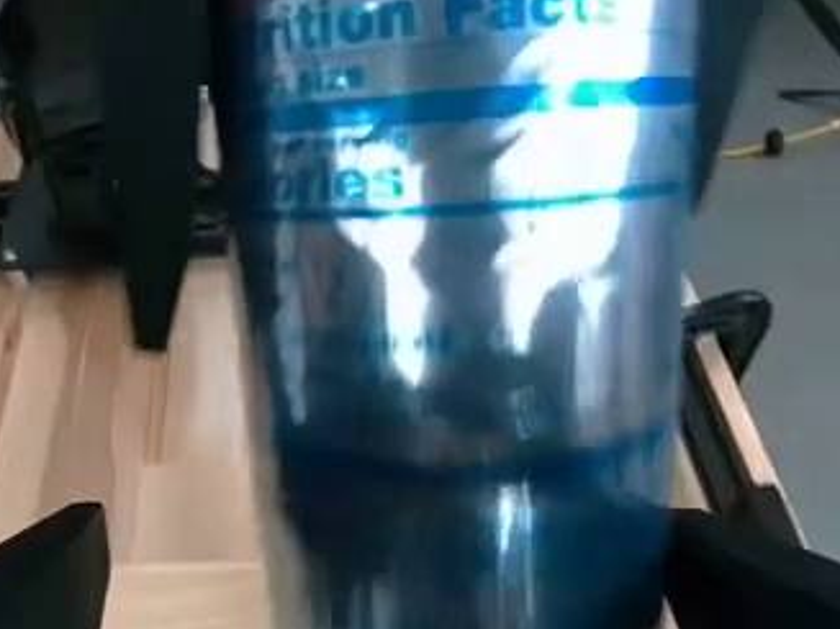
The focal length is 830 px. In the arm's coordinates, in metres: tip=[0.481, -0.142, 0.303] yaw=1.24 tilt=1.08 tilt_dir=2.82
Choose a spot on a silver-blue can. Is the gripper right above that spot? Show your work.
Silver-blue can: pixel (455, 98)
Where the gripper would land: (407, 534)
Error right in the picture ≈ 0.001 m
Error up in the picture ≈ 0.009 m
Picture right, in the arm's axes = (cos(yaw), sin(yaw)) = (cos(1.24), sin(1.24)) = (0.325, 0.946)
Picture up, in the arm's axes = (-sin(yaw), cos(yaw)) = (-0.946, 0.325)
Move = error right · picture right + error up · picture up = 0.001 · (0.325, 0.946) + 0.009 · (-0.946, 0.325) = (-0.008, 0.004) m
Goal = tip + move = (0.481, -0.142) + (-0.008, 0.004) = (0.473, -0.138) m
Distance to move = √((-0.008)² + 0.004²) = 0.009 m
Lined up (within 0.02 m)? 0.009 < 0.02, so yes
